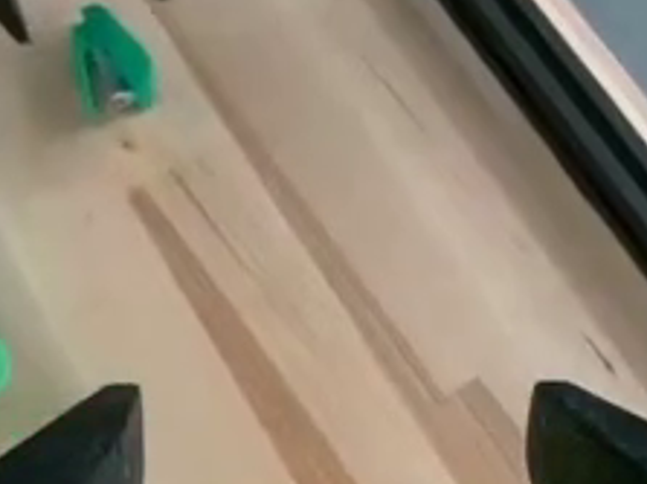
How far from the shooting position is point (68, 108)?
336mm

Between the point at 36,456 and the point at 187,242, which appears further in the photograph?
the point at 187,242

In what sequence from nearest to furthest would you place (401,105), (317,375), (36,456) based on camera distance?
(36,456), (317,375), (401,105)

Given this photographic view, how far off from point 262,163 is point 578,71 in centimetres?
11.7

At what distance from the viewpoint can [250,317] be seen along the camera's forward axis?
31.6cm

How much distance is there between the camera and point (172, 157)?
1.092 ft

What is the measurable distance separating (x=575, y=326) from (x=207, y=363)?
0.126 m

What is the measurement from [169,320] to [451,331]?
9.5cm

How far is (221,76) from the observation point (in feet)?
1.133

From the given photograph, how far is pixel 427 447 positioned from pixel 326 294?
0.199 ft

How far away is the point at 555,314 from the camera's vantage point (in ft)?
1.070

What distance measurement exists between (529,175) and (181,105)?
128 millimetres

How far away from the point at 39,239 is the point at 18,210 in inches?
0.52

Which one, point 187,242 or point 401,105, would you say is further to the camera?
point 401,105

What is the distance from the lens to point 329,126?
1.125ft

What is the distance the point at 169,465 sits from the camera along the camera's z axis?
297 millimetres

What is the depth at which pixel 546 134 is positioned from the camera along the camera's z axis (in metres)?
0.346

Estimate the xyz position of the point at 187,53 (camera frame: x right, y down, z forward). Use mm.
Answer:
(-51, -70, 347)

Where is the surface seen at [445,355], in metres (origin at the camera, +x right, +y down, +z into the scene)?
(0.040, 0.038, 0.318)

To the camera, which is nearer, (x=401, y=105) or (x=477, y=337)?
(x=477, y=337)

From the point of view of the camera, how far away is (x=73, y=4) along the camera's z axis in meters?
0.350

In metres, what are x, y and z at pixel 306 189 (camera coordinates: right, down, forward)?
(-0.007, -0.018, 0.334)

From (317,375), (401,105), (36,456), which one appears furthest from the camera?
(401,105)
